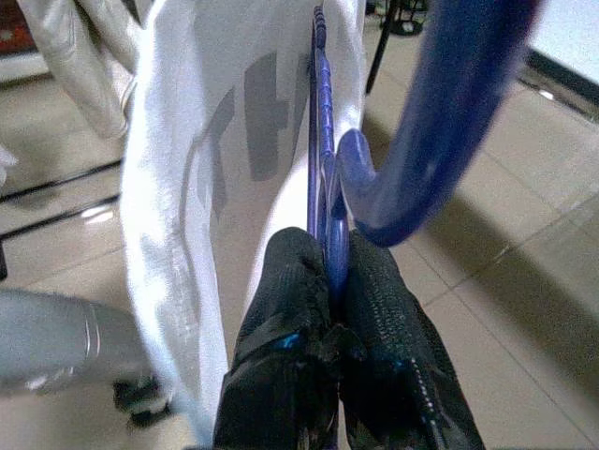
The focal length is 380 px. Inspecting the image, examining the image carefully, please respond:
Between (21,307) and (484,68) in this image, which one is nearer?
(484,68)

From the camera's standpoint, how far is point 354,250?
7.8 cm

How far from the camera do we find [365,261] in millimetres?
74

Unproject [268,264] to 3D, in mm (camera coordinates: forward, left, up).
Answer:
(75, 7, -8)

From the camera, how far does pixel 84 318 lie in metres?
0.418

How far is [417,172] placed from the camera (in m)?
0.056

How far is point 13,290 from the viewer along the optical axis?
360 millimetres

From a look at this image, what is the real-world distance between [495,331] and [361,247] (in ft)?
3.547

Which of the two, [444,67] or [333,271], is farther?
[333,271]

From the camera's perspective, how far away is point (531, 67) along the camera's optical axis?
43.1 cm

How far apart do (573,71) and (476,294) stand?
0.779 meters

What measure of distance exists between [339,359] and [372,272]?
0.018 m

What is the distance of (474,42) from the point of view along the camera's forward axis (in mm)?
50

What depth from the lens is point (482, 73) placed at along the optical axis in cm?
5.1

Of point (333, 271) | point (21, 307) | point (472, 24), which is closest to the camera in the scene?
point (472, 24)

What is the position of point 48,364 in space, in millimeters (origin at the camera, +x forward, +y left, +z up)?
(367, 248, -138)

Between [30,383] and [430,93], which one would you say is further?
[30,383]

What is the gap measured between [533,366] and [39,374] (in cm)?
104.6

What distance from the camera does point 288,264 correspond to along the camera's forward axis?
2.82 inches

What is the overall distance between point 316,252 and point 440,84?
3.9 cm

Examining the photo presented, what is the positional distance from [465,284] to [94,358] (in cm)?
95.8

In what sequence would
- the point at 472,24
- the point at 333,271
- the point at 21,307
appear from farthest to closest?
the point at 21,307 → the point at 333,271 → the point at 472,24

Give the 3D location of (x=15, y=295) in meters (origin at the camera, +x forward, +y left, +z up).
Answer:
(0.356, 0.272, -0.068)
